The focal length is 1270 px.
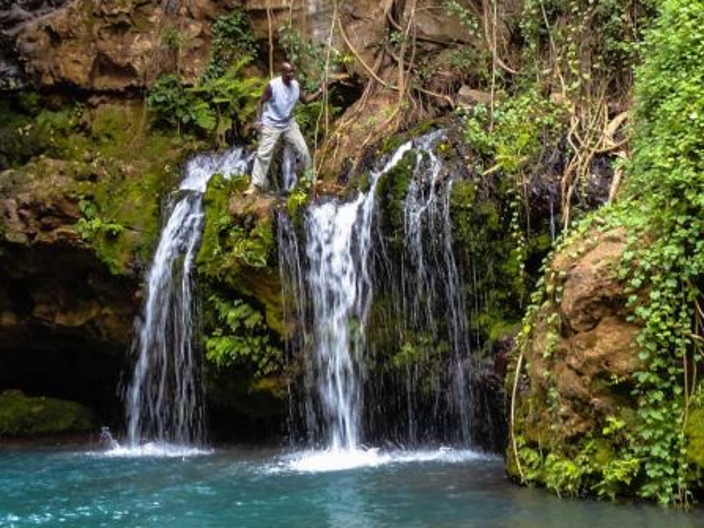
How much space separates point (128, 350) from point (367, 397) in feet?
10.2

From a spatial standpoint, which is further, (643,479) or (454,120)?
(454,120)

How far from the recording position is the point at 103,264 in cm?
1355

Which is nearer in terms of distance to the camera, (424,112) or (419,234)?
(419,234)

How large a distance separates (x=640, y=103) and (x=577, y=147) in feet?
5.72

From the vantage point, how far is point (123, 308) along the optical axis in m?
13.8

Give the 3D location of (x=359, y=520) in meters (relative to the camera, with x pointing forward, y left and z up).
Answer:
(8.61, -0.05, -1.73)

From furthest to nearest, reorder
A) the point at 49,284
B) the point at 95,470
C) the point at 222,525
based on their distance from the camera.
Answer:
the point at 49,284 > the point at 95,470 > the point at 222,525

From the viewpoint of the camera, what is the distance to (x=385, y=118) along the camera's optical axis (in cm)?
1420

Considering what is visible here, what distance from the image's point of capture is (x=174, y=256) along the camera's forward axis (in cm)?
1333

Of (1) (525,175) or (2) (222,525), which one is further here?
(1) (525,175)

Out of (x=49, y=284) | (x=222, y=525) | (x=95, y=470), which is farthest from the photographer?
(x=49, y=284)

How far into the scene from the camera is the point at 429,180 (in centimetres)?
1254

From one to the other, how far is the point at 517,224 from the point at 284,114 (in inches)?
115

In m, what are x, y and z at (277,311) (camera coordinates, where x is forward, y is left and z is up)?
(12.60, 0.74, -0.47)

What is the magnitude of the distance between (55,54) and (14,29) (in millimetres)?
833

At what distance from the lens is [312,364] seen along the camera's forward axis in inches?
490

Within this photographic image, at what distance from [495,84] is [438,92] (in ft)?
2.76

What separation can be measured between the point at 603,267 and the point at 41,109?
328 inches

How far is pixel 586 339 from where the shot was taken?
364 inches

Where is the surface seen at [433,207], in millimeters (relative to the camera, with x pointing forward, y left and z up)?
(12432, -791, 551)

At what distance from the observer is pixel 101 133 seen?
48.9 feet

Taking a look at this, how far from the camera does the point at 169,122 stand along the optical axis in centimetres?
1493
